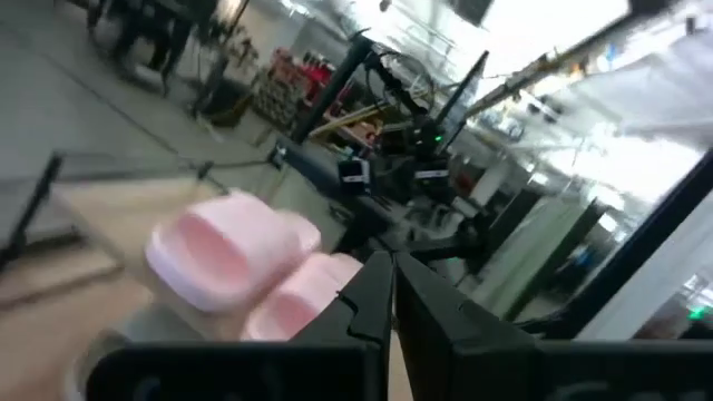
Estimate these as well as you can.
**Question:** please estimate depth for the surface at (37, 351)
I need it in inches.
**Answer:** 12.8 in from the camera.

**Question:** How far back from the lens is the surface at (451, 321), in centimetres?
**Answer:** It's roughly 6.4 cm from the lens.

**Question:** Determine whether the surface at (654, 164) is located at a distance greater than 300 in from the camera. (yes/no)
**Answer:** no

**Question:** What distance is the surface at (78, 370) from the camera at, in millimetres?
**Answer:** I'd estimate 331 mm.

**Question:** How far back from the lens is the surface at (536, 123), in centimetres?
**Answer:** I'd estimate 357.7 cm.

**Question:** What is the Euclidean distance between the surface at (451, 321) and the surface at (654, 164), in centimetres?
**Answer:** About 389.7 cm.

